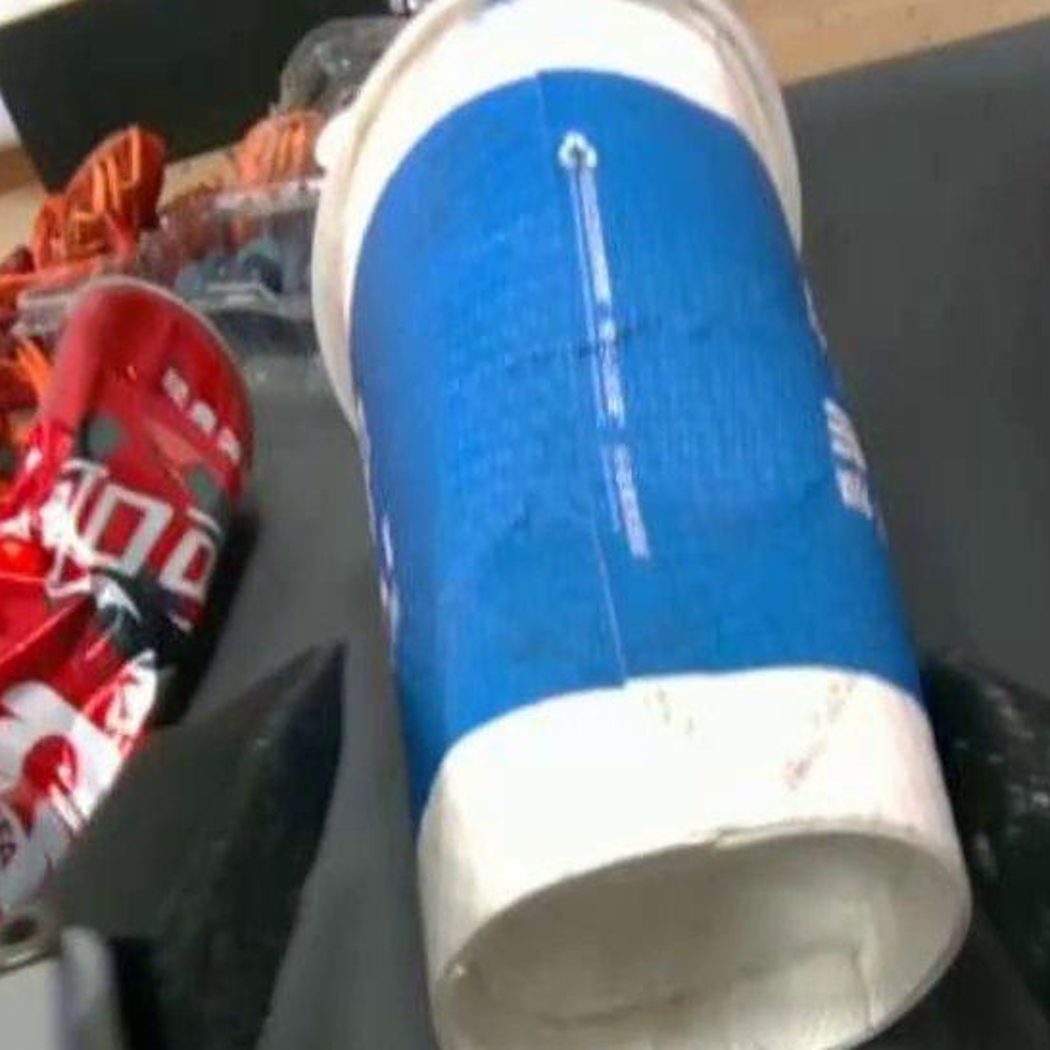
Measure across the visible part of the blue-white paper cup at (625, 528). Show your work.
Real size ~ 6.5 cm
Edge pixels: (382, 586), (866, 471)
Size in the image = sqrt((866 - 382)**2 + (586 - 471)**2) = 497 px
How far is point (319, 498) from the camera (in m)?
0.252
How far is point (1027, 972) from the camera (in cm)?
11.1
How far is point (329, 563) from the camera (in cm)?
23.0
